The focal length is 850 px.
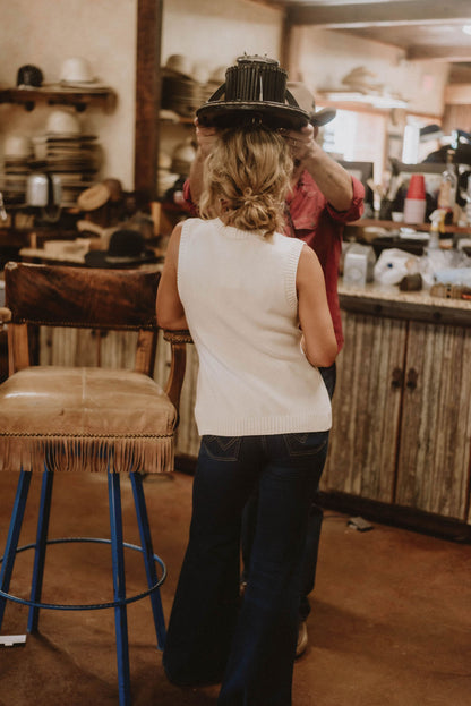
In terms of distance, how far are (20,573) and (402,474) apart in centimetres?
157

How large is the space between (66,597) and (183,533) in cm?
69

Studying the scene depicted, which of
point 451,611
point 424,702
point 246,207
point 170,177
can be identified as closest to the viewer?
point 246,207

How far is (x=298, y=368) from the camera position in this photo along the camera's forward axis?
191 cm

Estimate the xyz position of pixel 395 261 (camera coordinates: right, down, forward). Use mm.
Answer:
(718, -411, 3803)

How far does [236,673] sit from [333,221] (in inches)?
49.7

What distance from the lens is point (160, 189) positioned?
187 inches

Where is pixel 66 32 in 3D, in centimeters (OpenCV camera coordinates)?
(-98, -185, 490)

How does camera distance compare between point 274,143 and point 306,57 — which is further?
point 306,57

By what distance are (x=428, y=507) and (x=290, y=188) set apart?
6.60 feet

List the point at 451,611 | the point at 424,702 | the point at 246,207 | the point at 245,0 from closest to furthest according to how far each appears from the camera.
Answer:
the point at 246,207
the point at 424,702
the point at 451,611
the point at 245,0

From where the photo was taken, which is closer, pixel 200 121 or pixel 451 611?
pixel 200 121

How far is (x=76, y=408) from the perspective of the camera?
2.03 m

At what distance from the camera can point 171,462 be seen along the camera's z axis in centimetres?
209

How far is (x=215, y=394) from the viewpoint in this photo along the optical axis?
192cm

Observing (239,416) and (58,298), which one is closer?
(239,416)

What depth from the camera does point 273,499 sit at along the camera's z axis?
6.31 ft

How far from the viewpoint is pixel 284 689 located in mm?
2033

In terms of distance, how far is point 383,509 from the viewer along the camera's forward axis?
3.60m

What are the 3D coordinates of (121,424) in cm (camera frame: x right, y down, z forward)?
(-27, 17, 204)

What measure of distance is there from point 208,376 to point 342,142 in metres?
5.38

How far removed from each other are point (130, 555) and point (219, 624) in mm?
1105

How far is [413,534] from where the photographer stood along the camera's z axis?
11.6 ft
